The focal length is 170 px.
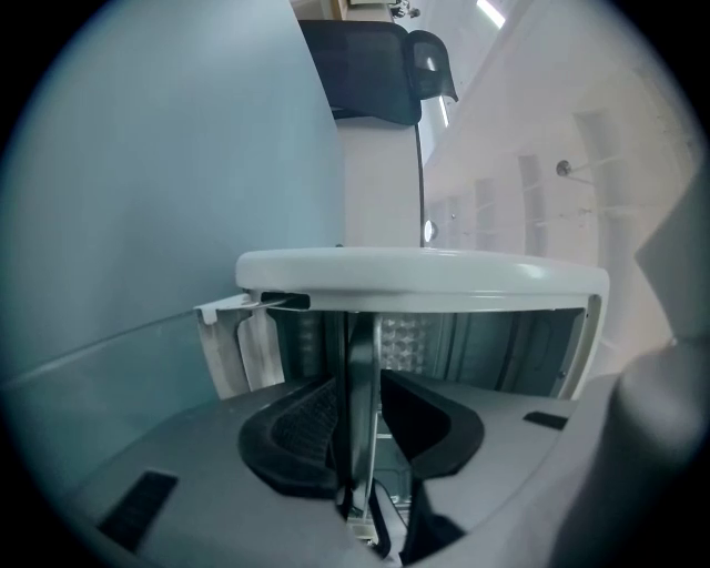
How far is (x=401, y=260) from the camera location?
0.225 ft

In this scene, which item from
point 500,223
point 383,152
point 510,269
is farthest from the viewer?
point 500,223

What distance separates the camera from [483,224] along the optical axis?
3125mm

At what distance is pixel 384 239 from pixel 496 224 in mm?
3806

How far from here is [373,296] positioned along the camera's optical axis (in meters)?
0.088

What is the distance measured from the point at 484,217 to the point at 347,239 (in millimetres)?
4067

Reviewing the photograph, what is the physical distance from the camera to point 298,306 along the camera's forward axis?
0.097 m

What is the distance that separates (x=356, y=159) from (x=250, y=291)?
542mm

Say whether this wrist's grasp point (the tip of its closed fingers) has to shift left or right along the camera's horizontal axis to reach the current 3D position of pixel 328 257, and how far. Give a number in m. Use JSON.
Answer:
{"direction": "left", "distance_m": 0.021}

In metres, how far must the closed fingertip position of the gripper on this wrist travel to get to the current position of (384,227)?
0.452

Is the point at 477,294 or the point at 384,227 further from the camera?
the point at 384,227

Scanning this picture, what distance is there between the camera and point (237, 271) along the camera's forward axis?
78mm

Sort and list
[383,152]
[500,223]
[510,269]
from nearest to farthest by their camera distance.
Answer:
[510,269]
[383,152]
[500,223]

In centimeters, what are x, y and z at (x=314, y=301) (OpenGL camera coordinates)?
(-2.5, -0.8, -9.4)

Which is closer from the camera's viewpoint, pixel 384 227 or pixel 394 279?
pixel 394 279

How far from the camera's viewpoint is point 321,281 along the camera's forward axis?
73 mm

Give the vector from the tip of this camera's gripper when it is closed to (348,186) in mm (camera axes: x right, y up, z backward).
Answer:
(-35, 364, -360)

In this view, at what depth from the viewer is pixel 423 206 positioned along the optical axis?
46.7 centimetres

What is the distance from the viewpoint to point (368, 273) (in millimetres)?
70

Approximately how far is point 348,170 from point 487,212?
13.062 ft

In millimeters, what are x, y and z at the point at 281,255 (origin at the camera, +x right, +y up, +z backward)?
(-36, 15, -74)

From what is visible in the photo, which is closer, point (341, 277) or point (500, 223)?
point (341, 277)

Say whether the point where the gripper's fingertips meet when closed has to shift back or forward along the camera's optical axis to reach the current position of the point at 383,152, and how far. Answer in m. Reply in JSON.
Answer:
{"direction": "forward", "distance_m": 0.330}

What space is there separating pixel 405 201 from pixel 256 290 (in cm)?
50.6

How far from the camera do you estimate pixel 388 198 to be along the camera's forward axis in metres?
0.470

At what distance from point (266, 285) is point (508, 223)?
4.047 meters

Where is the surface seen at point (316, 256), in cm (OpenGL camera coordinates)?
(-1.8, 1.4, -7.3)
